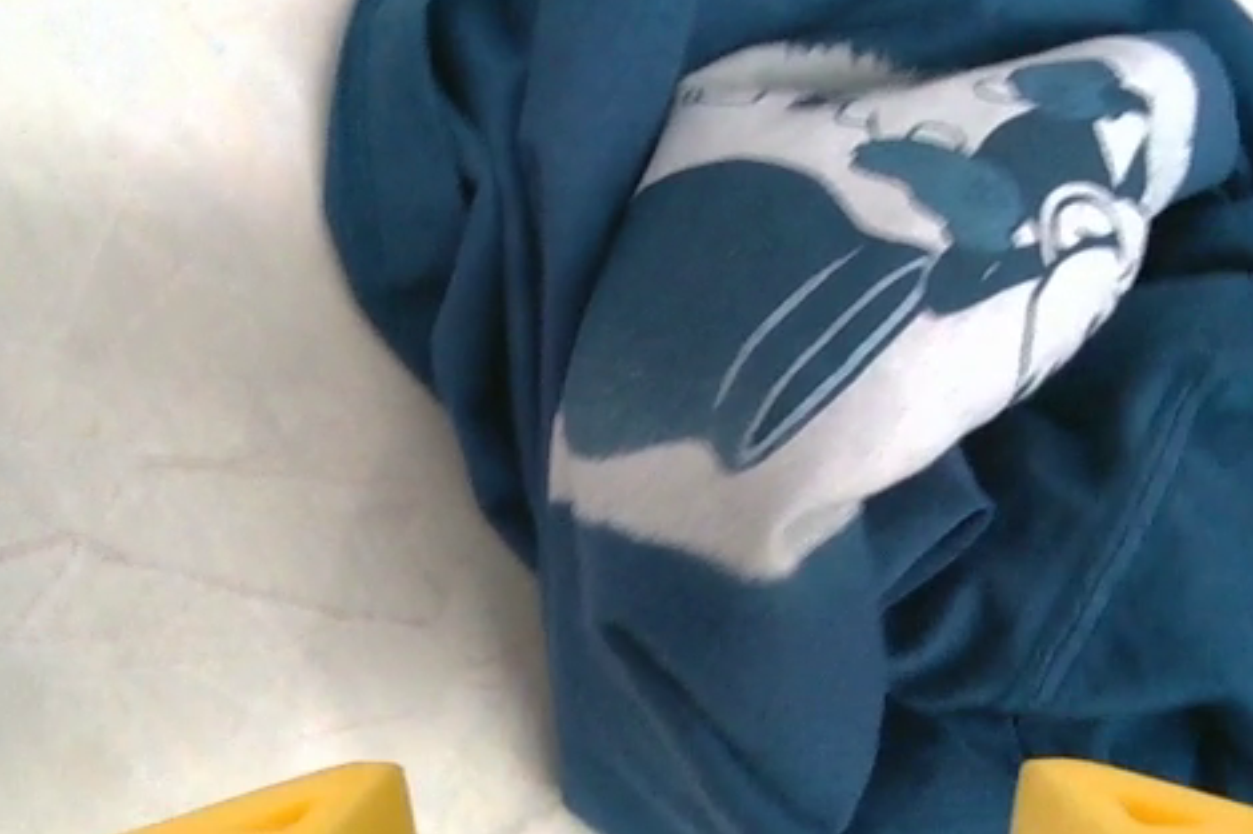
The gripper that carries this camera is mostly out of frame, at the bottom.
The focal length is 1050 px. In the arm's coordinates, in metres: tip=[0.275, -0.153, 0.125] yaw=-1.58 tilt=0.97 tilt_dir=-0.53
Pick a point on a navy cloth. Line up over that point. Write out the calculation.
Navy cloth: pixel (1233, 558)
Where the gripper would land: (332, 808)
Offset right in the image: about 0.122 m
Offset up in the image: about 0.040 m
Image right, in the arm's axes = (cos(yaw), sin(yaw)) = (cos(-1.58), sin(-1.58)) = (-0.009, -1.000)
Image up, in the arm's axes = (-sin(yaw), cos(yaw)) = (1.000, -0.009)
Move = offset right * image right + offset up * image up = 0.122 * (-0.009, -1.000) + 0.040 * (1.000, -0.009) = (0.039, -0.122) m
New position = tip + move = (0.275, -0.153) + (0.039, -0.122) = (0.314, -0.275) m
Distance to move = sqrt(0.039^2 + (-0.122)^2) = 0.128 m
Lined up before moving (within 0.02 m)? 0.128 >= 0.02, so no
